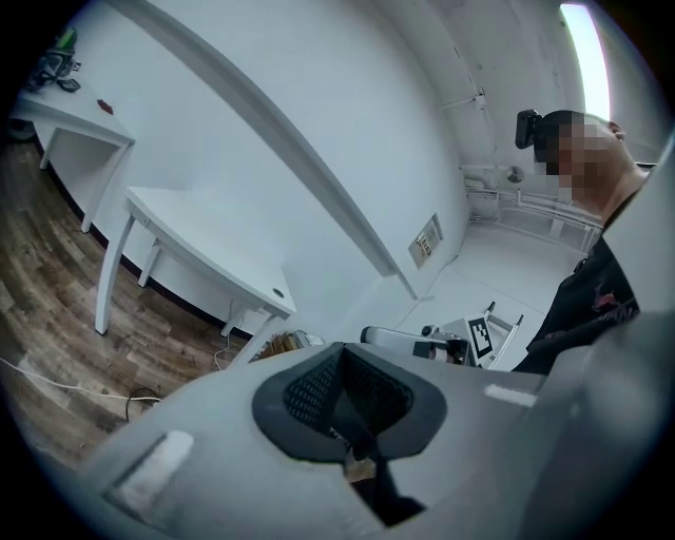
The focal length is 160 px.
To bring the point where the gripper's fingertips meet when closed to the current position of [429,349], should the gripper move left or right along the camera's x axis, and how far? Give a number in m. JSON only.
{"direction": "right", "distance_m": 0.096}

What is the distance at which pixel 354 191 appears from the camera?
1.057 metres

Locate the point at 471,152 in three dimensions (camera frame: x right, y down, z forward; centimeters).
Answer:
(155.7, -133.4, 131.4)

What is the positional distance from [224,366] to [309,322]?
79.8cm

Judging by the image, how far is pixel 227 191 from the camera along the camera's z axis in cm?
81.9

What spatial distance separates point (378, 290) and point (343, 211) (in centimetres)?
90.9

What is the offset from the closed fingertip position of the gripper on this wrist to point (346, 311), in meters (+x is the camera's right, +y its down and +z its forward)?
(0.061, 0.426, 1.497)

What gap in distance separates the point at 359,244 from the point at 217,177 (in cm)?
116.1

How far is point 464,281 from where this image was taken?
1.766 m

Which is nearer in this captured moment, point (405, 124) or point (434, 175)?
point (405, 124)

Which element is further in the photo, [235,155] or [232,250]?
[235,155]

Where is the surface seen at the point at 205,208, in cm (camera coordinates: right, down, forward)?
(-79.7, -33.9, 75.1)

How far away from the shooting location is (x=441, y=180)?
4.745 ft

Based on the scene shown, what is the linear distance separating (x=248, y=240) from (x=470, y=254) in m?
2.637

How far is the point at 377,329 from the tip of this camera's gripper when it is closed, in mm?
69

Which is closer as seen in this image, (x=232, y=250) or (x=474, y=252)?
(x=232, y=250)

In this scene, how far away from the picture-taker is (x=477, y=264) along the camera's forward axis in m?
1.770

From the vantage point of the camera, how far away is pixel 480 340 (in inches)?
6.41

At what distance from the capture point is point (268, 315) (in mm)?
1231

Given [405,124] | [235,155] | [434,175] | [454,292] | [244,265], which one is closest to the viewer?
[244,265]

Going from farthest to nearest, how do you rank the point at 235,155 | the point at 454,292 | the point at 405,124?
1. the point at 454,292
2. the point at 405,124
3. the point at 235,155

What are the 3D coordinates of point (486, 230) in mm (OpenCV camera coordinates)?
(2227, -529, 1885)

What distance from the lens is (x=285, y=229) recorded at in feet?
3.513

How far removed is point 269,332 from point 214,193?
34.78 inches

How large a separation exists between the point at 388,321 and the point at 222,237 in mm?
1917

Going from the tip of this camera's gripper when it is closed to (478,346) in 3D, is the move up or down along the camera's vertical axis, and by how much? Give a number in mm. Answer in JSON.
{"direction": "down", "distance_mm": 54}

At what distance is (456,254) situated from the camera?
2.036 m
